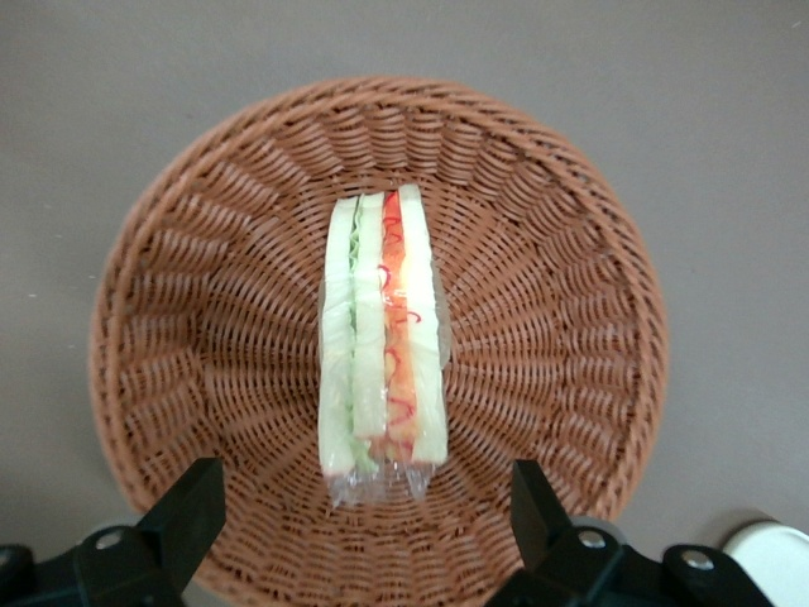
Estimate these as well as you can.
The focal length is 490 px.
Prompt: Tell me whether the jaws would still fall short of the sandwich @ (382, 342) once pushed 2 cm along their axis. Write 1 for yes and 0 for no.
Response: 1

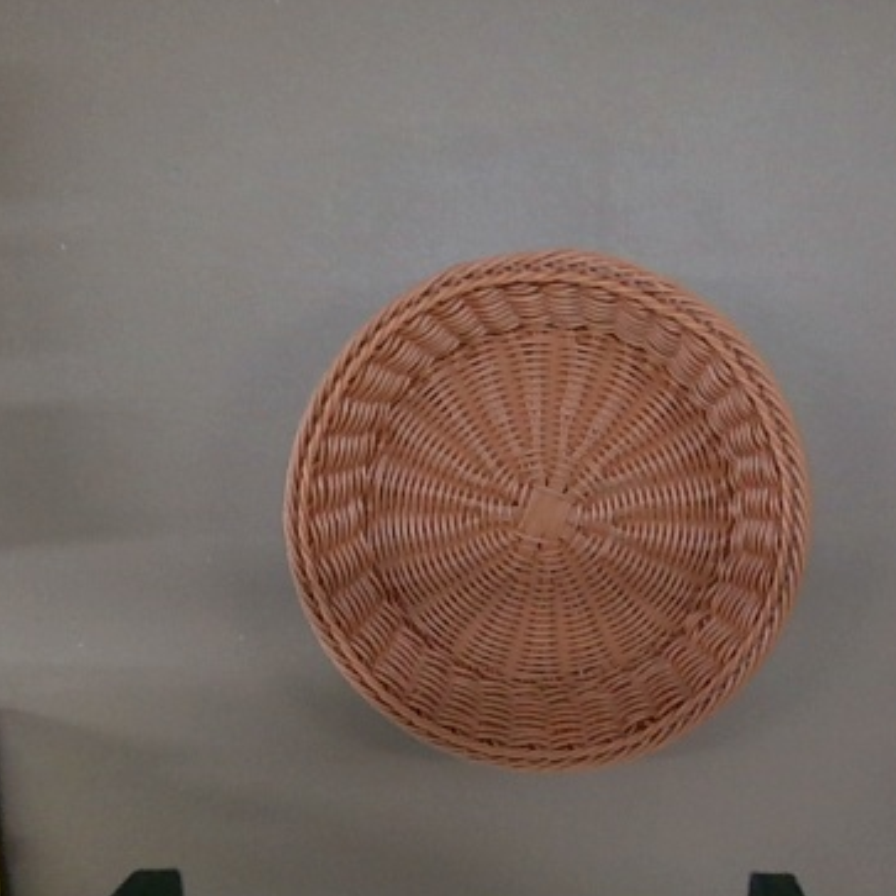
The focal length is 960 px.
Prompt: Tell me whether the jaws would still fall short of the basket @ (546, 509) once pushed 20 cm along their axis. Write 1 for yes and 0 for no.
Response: 1

